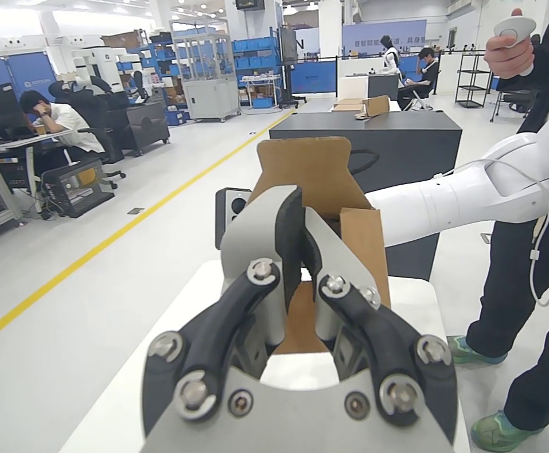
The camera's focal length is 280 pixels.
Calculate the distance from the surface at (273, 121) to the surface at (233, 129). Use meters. 0.79 metres
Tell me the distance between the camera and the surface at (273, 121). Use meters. 5.22 metres
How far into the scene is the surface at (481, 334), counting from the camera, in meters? 1.00 metres
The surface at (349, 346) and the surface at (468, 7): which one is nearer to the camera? the surface at (349, 346)
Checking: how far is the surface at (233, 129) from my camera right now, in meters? 5.12 metres
